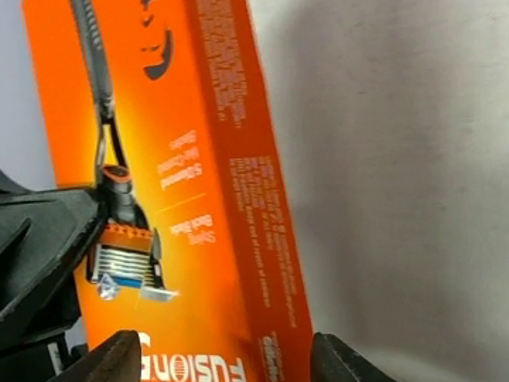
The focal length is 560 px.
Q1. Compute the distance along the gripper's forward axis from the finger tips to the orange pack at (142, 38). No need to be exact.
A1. 8cm.

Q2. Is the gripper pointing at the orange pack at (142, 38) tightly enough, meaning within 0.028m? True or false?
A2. False.

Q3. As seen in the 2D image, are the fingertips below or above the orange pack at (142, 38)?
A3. Below.

